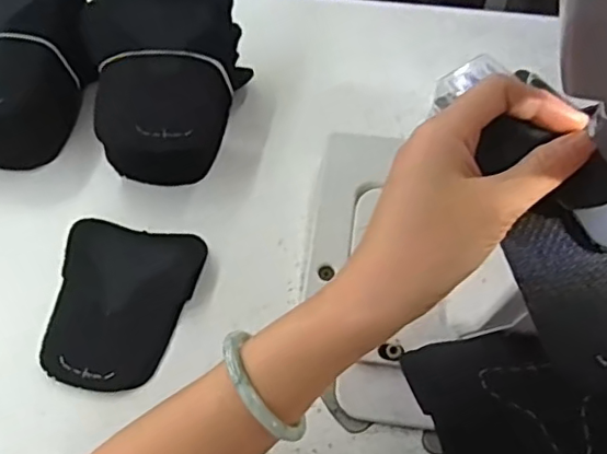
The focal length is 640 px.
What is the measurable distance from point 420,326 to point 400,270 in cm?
17.4

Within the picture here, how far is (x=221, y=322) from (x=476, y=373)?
0.18 meters

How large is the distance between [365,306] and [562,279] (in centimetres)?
8.7

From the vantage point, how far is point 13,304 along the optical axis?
17.99 inches

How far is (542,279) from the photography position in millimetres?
289

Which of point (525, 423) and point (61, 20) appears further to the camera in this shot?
point (61, 20)

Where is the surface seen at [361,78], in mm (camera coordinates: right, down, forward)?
(51, -134, 617)

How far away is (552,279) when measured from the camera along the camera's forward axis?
288 millimetres

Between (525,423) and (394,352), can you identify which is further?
(394,352)

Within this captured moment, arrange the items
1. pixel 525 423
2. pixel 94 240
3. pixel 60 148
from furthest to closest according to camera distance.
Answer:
pixel 60 148 > pixel 94 240 > pixel 525 423

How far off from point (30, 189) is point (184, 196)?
128 mm

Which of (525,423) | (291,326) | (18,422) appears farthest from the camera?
(18,422)

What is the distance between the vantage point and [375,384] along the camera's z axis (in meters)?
0.43

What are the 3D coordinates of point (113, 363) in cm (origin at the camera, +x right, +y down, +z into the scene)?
(-13.4, 9.6, 43.4)

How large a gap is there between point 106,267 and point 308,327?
242 mm

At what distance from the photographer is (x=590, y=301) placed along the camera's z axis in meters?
0.28

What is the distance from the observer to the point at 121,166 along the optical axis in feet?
1.70

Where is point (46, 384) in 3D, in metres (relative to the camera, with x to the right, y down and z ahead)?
(-0.179, 0.109, 0.424)

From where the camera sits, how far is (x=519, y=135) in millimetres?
310

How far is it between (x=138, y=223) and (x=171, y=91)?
106mm

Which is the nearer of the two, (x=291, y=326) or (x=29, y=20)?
(x=291, y=326)

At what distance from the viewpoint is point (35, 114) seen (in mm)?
525

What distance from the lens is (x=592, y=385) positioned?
0.27 m
